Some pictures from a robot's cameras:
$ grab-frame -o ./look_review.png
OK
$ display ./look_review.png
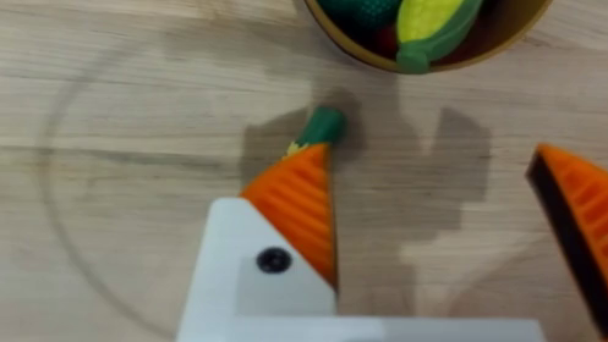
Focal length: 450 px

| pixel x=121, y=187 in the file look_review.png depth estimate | 29 cm |
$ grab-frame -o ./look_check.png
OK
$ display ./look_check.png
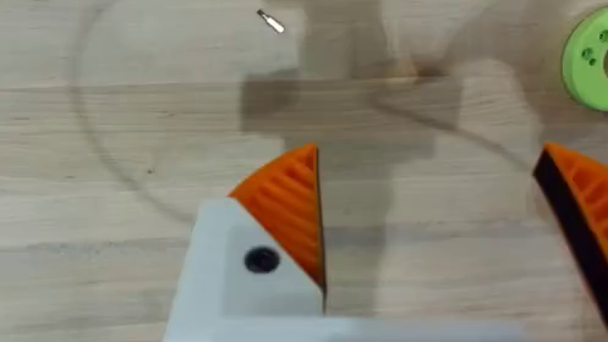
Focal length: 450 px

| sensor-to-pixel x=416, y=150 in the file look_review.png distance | 29 cm |
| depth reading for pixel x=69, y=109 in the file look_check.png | 36 cm |
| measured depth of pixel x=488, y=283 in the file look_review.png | 31 cm |
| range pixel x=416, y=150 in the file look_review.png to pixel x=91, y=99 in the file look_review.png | 21 cm |
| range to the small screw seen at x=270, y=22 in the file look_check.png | 36 cm |
